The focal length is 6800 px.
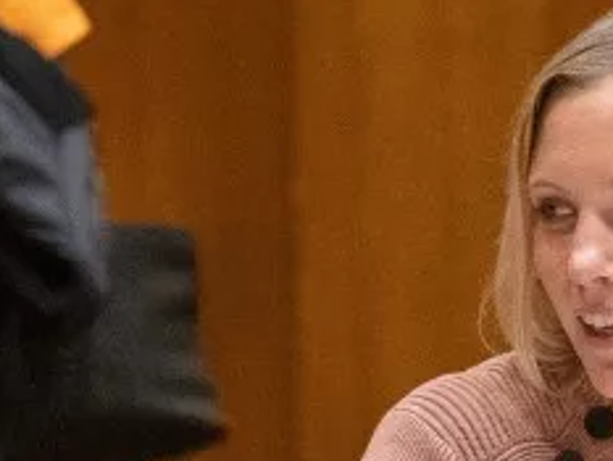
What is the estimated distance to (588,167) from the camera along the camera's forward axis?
16.4 ft

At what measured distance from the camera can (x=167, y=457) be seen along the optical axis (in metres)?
7.66

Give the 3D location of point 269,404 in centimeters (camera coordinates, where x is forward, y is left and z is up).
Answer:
(1134, 6, -29)

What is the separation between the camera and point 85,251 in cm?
749

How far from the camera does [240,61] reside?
11.2 m

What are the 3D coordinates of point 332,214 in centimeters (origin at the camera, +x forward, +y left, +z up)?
(1095, -4, 3)

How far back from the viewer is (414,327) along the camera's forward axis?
11.0 metres

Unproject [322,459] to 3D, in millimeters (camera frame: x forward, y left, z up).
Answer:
(11117, -26, -373)

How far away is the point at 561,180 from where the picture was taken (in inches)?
198

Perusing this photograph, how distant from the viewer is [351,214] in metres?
10.9

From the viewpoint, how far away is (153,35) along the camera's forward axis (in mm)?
11247

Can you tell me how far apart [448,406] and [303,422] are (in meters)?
6.07

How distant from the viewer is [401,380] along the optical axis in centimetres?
1101
